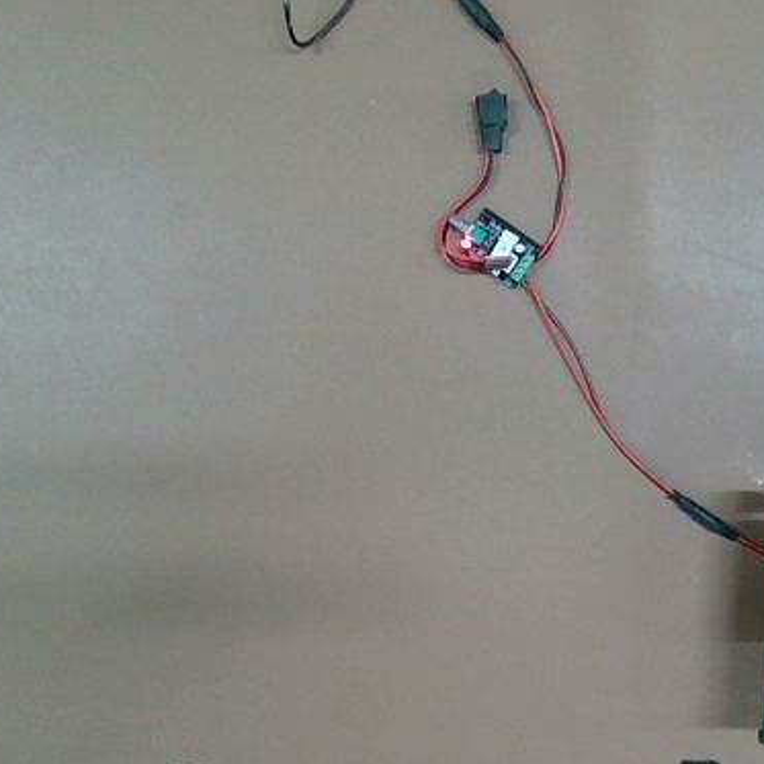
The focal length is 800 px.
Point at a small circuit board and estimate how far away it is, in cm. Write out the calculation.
Position in the image: (504, 246)
Endpoints: (465, 226), (528, 268)
Apparent span = √((528 − 465)² + (268 − 226)²) = 76 px
Actual span ≈ 5.2 cm
Distance = focal length × actual span / apparent span = 800 × 5.2 / 76 = 54.7 cm
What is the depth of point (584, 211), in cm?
55.7
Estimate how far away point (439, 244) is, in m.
0.558
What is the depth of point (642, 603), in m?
0.606
